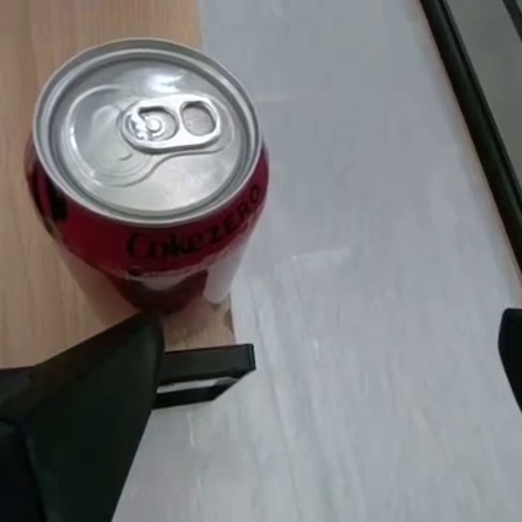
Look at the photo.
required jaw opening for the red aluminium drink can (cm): 5.7
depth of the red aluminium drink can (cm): 11.4
